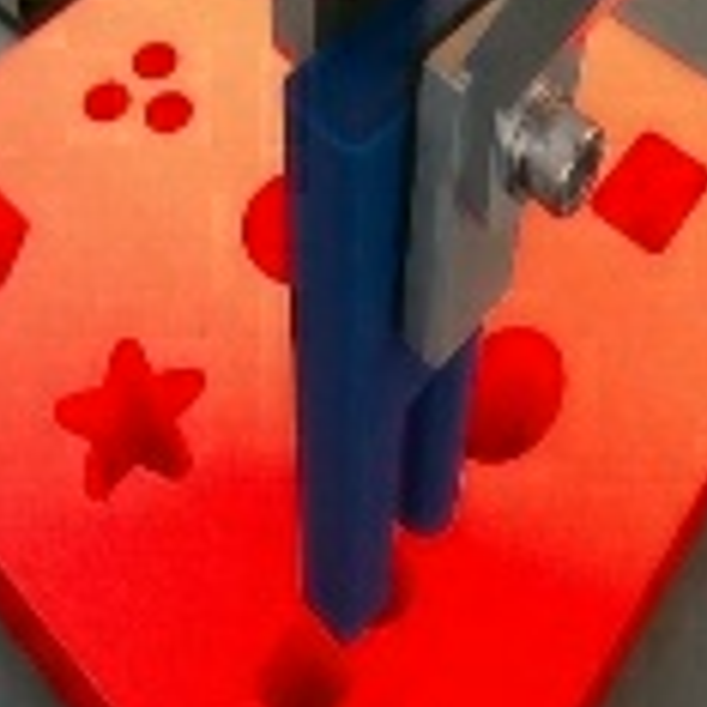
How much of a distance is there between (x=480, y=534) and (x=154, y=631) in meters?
0.077

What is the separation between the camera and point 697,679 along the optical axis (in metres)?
0.256

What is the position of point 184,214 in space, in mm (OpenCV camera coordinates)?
(-48, -29, 270)

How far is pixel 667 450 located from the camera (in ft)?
0.766

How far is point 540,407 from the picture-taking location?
259 mm

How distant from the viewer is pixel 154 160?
281 mm

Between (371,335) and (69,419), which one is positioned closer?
(371,335)

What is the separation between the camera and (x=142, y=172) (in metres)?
0.279

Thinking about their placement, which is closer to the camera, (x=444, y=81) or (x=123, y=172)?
(x=444, y=81)

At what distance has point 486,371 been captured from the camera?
25.8 centimetres

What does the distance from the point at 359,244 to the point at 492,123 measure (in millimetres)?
22

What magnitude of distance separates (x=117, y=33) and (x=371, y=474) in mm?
199

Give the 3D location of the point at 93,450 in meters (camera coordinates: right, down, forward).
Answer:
(-0.064, 0.018, 0.232)

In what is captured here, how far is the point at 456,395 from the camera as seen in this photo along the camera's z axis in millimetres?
176

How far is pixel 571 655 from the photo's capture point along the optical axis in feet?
0.677

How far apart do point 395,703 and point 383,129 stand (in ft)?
0.367

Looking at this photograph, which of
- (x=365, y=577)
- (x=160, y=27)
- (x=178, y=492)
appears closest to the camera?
(x=365, y=577)

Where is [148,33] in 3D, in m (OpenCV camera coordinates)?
(-0.066, -0.077, 0.310)

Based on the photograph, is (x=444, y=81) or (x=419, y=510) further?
(x=419, y=510)

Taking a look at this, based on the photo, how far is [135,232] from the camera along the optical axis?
26.7 centimetres

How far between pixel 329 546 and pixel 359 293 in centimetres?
4.6

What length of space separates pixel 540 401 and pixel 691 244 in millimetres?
56

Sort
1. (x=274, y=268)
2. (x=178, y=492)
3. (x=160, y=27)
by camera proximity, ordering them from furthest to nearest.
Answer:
(x=160, y=27)
(x=274, y=268)
(x=178, y=492)
